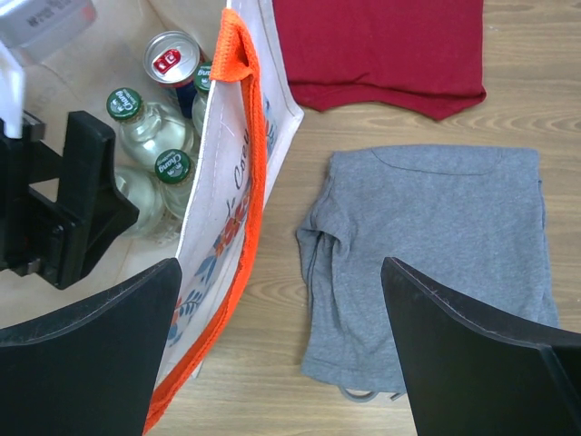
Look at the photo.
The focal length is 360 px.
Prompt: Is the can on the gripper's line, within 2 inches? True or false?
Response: False

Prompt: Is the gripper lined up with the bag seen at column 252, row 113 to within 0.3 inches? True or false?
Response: False

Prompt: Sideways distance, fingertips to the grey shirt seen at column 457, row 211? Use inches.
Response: Right by 7.4 inches

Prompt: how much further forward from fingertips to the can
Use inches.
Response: 9.2 inches

